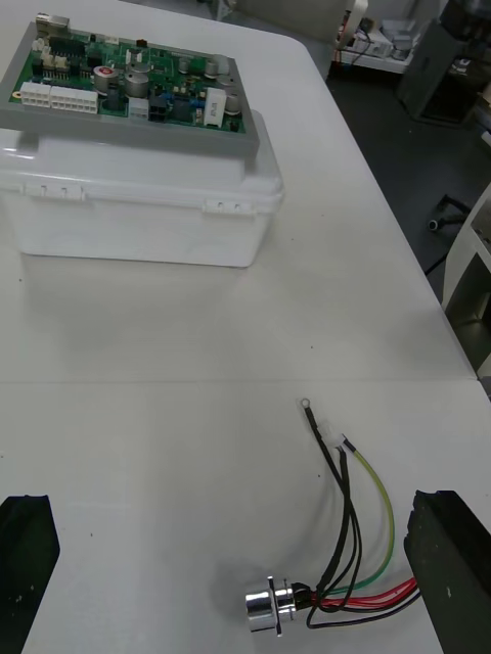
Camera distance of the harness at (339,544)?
11.7 inches

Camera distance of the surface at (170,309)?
15.5 inches

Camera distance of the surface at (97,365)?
13.4 inches

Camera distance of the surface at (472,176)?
89.4 inches

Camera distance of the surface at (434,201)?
79.3 inches

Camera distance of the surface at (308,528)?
11.9 inches

